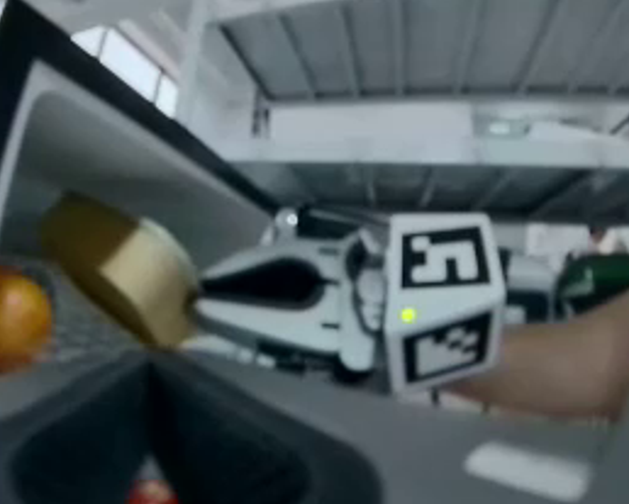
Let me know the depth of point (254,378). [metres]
approx. 0.101 m
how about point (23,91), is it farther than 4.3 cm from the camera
yes
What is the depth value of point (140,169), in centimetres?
approx. 24.5 cm
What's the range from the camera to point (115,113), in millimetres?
approx. 161 mm
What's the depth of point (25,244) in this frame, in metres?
approx. 0.307 m
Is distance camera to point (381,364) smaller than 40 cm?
yes
